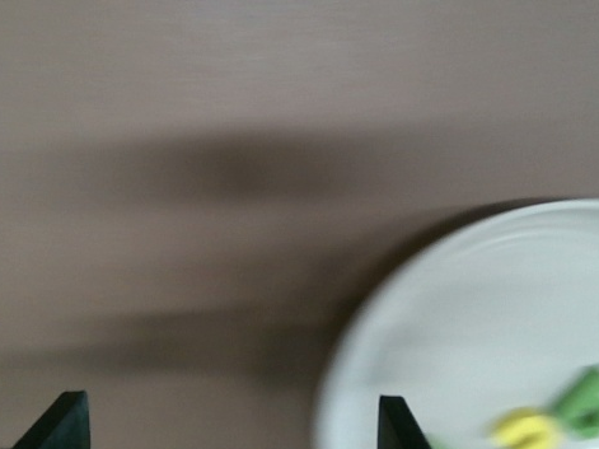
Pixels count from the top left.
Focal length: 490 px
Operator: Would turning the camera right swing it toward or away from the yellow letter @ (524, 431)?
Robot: Toward
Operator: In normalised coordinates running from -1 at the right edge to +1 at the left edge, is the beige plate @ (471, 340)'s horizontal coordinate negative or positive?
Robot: Negative
